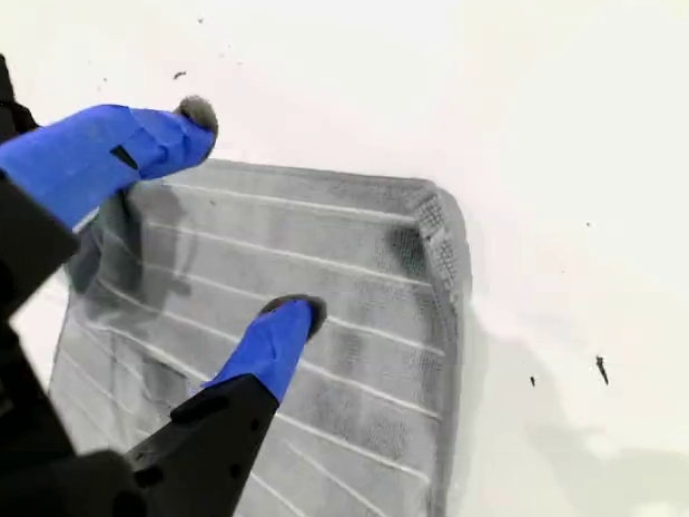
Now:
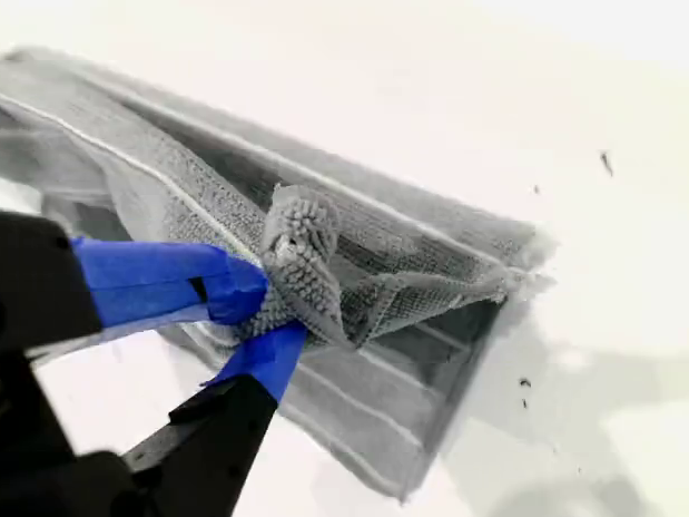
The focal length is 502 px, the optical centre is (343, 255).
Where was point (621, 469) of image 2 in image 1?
out of view
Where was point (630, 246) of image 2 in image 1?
[625, 464]
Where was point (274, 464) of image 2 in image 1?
out of view
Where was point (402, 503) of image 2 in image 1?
out of view
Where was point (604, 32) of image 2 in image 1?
[607, 250]
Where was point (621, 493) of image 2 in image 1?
out of view
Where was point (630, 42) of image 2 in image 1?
[632, 265]
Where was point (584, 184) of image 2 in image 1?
[582, 391]
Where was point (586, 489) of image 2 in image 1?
out of view
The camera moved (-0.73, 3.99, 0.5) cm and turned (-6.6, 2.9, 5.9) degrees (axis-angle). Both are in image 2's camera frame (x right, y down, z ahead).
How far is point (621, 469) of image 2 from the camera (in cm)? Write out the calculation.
Match in image 1: out of view, so can't triangulate
Depth by eye: about 18.0 cm
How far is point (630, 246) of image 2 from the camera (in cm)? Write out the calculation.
Match in image 1: (625, 464)
Lens distortion: small
Without the rotation = (625, 464) rotated by (6.6, -2.9, -5.9) degrees = (599, 368)
Parallax in y = 368 - 246 = 122 px
Pixels from centre = 368 - 255 = 113 px
Depth = (focal length * move down - pixels from centre * move ahead) / parallax = (502 * 3.99 - 113 * 0.5) / 122 = (2002.98 - 56.5) / 122 = 1946.48 / 122 = 16.0 cm
